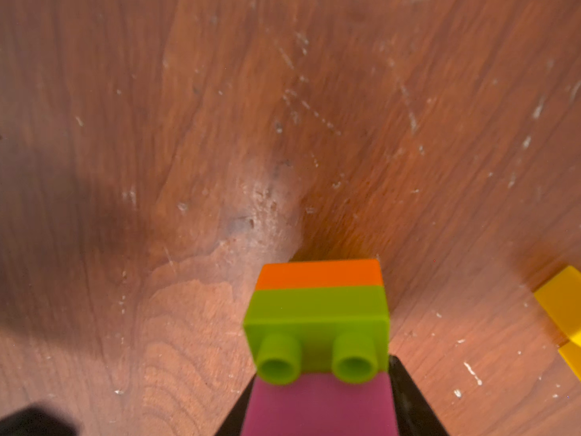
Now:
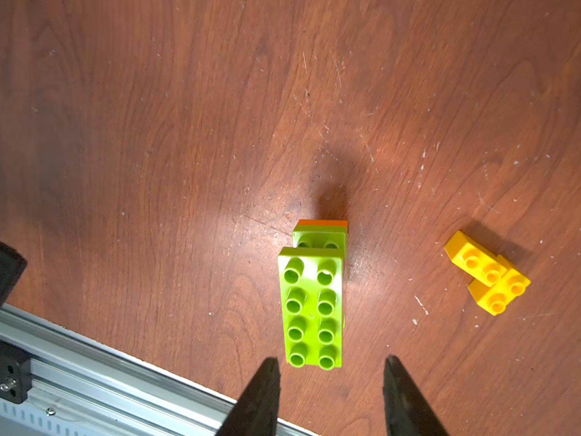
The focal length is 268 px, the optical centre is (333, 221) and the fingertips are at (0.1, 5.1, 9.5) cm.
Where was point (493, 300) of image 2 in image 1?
out of view
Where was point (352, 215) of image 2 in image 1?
[361, 241]
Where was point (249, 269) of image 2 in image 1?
[170, 333]
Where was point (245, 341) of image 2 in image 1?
[184, 422]
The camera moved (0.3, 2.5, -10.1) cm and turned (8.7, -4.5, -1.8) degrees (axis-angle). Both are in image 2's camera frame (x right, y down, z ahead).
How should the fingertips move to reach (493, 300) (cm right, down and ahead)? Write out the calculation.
Same point in image 1: out of view, so can't triangulate
Depth ≈ 17.6 cm
Right of the camera ≈ 10.5 cm
Down from the camera ≈ 4.9 cm
From the fingertips = (right, down, depth) - fingertips = (10.5, 4.9, 17.6) - (0.1, 5.1, 9.5) = (10.4, -0.2, 8.1) cm
Between the fingers? no
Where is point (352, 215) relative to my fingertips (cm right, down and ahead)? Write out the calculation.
Same point in image 1: (361, 241)
Lens distortion: small
Corrected for the turn = (361, 241) rotated by (-8.7, 4.5, 1.8) degrees = (382, 284)
Parallax in y = 284 - 215 = 69 px
Pixels from centre = 284 - 221 = 63 px
Depth = (focal length * move down - pixels from centre * move ahead) / parallax = (268 * 2.5 - 63 * (-10.1)) / 69 = (670 - (-636.3)) / 69 = 1306.3 / 69 = 18.9 cm
Right of the camera = (x - centre x) * depth / focal length = (352 - 333) * 18.9 / 268 = 1.3 cm
Down from the camera = (y - centre y) * depth / focal length = (215 - 221) * 18.9 / 268 = -0.4 cm
From the fingertips = (right, down, depth) - fingertips = (1.3, -0.4, 18.9) - (0.1, 5.1, 9.5) = (1.2, -5.5, 9.4) cm
Between the fingers? no
